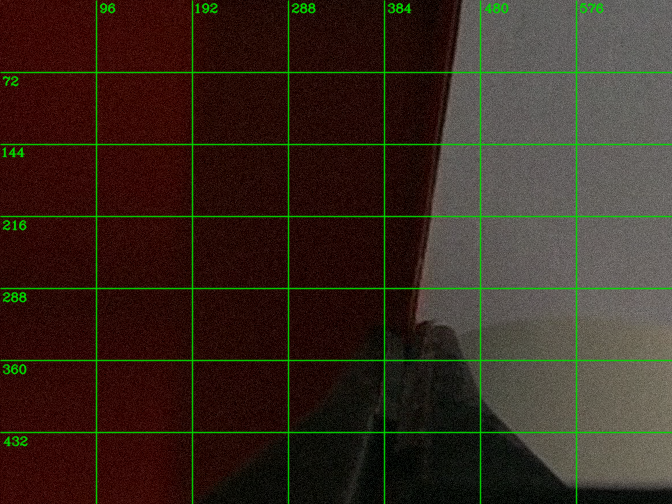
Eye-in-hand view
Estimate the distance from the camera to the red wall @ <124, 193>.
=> 15.5 cm
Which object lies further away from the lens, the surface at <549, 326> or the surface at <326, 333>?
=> the surface at <549, 326>
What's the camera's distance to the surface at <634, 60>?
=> 60.0 cm
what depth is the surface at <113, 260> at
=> 15.6 cm
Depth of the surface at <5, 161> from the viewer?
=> 15.6 cm
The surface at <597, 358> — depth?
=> 49.2 cm
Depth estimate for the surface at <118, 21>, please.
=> 15.1 cm
